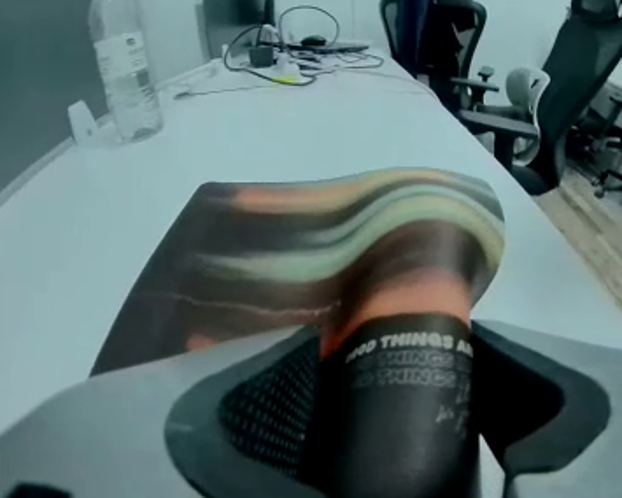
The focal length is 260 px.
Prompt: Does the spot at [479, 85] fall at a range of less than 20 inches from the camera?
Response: No.

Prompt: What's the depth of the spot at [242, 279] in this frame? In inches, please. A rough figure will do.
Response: 6 inches.

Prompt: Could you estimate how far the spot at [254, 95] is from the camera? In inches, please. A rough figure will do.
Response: 17 inches.

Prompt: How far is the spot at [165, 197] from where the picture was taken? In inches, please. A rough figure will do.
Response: 9 inches.

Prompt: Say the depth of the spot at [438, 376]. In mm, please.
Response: 74 millimetres.

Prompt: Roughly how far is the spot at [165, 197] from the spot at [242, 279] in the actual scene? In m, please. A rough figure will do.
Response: 0.13 metres.

